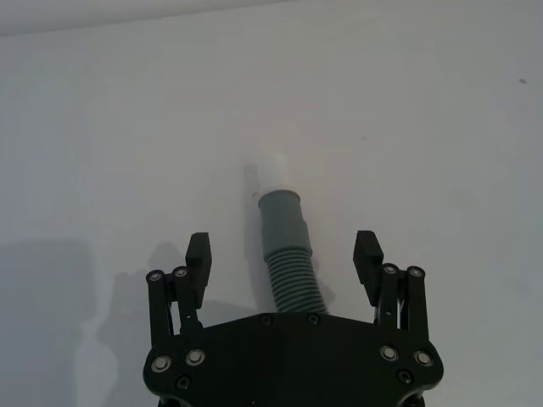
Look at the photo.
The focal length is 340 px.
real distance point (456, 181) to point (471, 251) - 0.048 m
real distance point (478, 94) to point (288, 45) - 0.154 m
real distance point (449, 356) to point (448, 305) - 0.025 m
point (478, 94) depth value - 0.258 m
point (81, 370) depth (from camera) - 0.169 m
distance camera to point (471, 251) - 0.187 m
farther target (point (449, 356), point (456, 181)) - point (456, 181)
